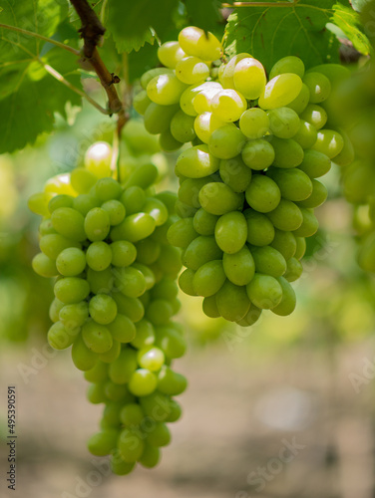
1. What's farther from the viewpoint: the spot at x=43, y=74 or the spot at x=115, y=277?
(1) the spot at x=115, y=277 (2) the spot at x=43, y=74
(2) the spot at x=43, y=74
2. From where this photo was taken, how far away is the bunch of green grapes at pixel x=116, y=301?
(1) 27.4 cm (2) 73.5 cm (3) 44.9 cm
(3) 44.9 cm
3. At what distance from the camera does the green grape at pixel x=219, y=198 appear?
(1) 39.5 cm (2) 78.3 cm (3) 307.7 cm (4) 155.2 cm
(1) 39.5 cm
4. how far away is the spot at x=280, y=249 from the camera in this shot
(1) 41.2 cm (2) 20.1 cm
(1) 41.2 cm
